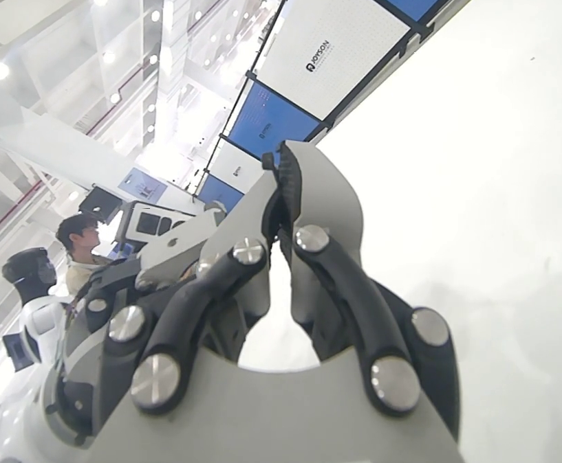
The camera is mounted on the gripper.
Point <155, 187> is farther from the camera than point <282, 80> by 2.52 metres.
Relative to point <523, 123>, point <192, 134> is further back by 7.63 metres.
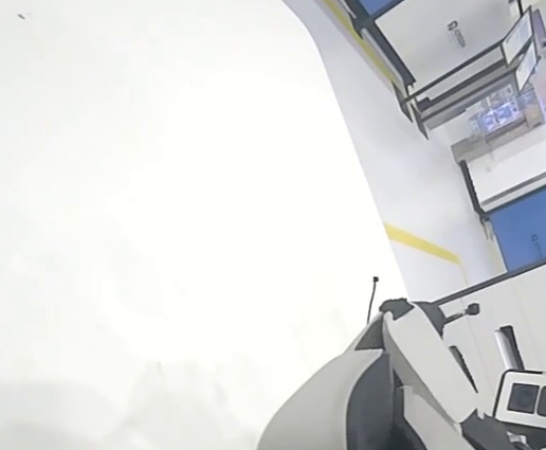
Point <533, 334> is farther from the camera than point <285, 117> by 0.52 metres.
Relative to point <33, 243>, point <146, 78> is further back by 0.13 metres.
